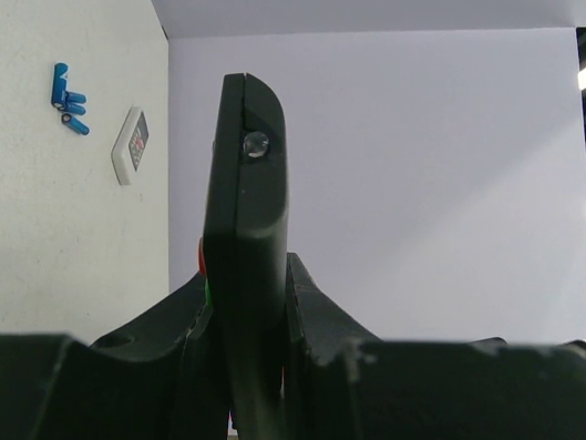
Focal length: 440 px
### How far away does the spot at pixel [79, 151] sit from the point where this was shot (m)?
0.444

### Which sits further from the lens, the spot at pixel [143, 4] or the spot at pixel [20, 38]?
spot at pixel [143, 4]

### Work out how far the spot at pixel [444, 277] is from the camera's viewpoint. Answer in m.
0.890

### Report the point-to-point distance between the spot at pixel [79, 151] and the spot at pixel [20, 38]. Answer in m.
0.131

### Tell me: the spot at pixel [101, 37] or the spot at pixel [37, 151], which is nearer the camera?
spot at pixel [37, 151]

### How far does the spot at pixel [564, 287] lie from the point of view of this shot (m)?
0.901

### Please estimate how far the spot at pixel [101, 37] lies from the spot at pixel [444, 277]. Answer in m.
0.739

